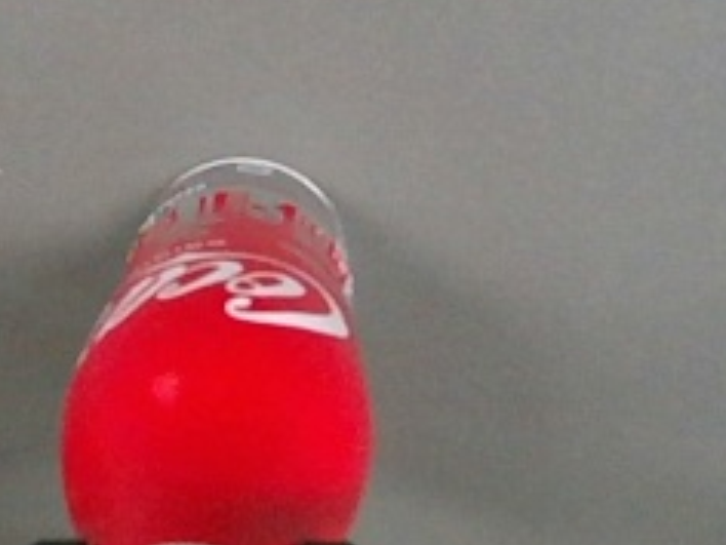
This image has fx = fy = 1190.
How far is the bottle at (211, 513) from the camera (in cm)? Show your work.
Actual size ≈ 3.9 cm
Edges: (69, 509), (352, 518)
Size in pixels = √((352 - 69)² + (518 - 509)²) = 283 px
Distance = focal length × actual size / size in pixels = 1190 × 3.9 / 283 = 16.4 cm
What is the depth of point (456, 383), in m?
0.317
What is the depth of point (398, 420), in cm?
32.0
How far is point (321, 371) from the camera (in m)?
0.176
